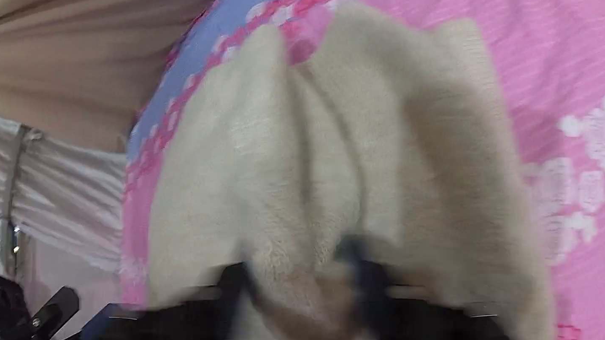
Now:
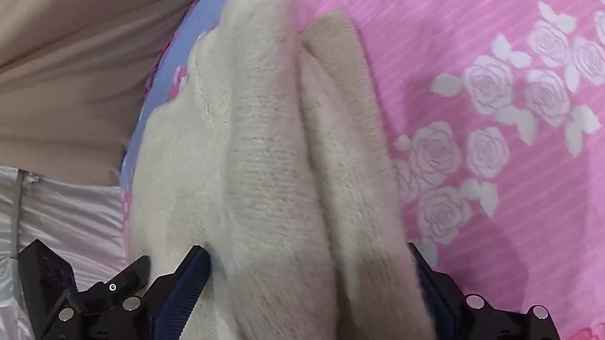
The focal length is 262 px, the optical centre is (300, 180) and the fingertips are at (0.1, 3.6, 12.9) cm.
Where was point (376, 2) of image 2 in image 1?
[502, 24]
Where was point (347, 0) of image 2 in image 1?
[465, 10]
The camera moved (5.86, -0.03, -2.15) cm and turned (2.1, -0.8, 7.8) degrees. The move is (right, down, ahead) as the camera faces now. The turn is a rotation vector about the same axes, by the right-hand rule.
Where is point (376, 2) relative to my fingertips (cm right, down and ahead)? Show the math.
Match in image 1: (502, 24)
Lens distortion: too large to triangulate
Estimated depth ~ 11.3 cm
Right of the camera ~ 4.1 cm
Down from the camera ~ -9.6 cm
From the fingertips = (right, down, depth) - fingertips = (4.1, -9.6, 11.3) - (0.1, 3.6, 12.9) = (4.0, -13.2, -1.6) cm
If I closed now, would that point be between the fingertips? no
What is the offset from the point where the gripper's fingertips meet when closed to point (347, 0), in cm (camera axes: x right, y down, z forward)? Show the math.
Match in image 1: (465, 10)
Lens distortion: too large to triangulate
Estimated depth ~ 12.8 cm
Right of the camera ~ 2.8 cm
Down from the camera ~ -10.8 cm
From the fingertips = (right, down, depth) - fingertips = (2.8, -10.8, 12.8) - (0.1, 3.6, 12.9) = (2.7, -14.4, -0.1) cm
If I closed now, would that point be between the fingertips? no
